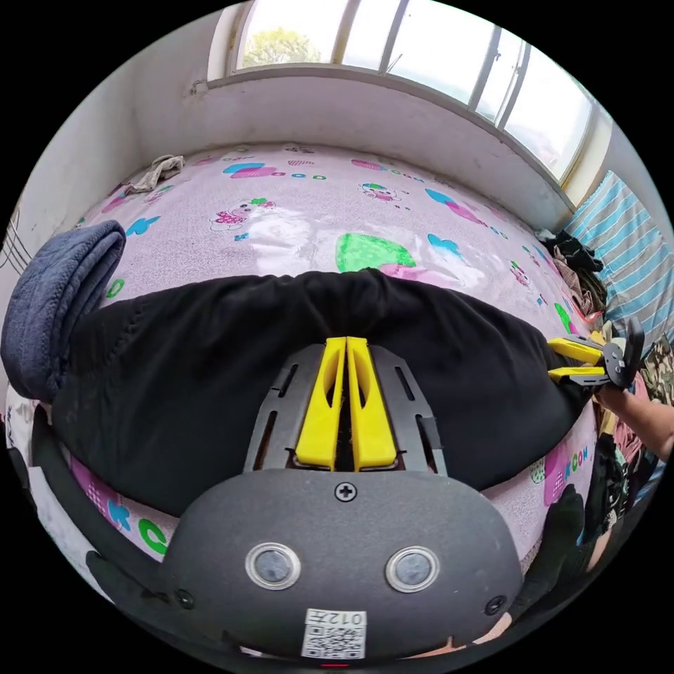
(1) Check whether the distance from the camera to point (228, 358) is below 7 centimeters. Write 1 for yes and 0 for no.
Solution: 0
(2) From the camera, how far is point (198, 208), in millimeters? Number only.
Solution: 362
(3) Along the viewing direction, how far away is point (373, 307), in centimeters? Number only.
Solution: 20.2
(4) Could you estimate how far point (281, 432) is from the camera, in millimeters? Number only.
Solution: 68
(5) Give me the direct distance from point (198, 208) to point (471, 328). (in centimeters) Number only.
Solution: 64.7
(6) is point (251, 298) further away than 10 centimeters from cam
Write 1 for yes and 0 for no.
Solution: 1
